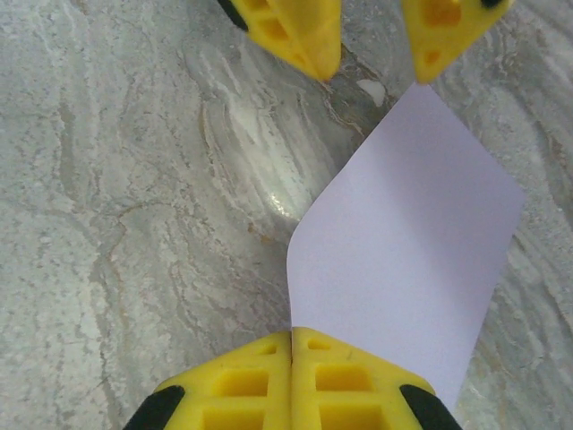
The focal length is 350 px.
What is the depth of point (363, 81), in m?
0.219
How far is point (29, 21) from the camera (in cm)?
16.1
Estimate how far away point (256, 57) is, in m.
0.198
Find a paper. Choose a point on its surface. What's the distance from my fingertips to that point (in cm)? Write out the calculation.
Where the fingertips would meet: at (291, 347), depth ≈ 9.3 cm
Paper: at (397, 260), depth ≈ 15.3 cm
Ahead = object depth - fingertip depth = 15.3 - 9.3 = 6.0 cm
Right of the fingertips ≈ 4.7 cm
Down from the fingertips ≈ -1.6 cm
Straight-line distance = sqrt(ahead^2 + right^2 + down^2) = sqrt(6.0^2 + 4.7^2 + (-1.6)^2) = 7.8 cm
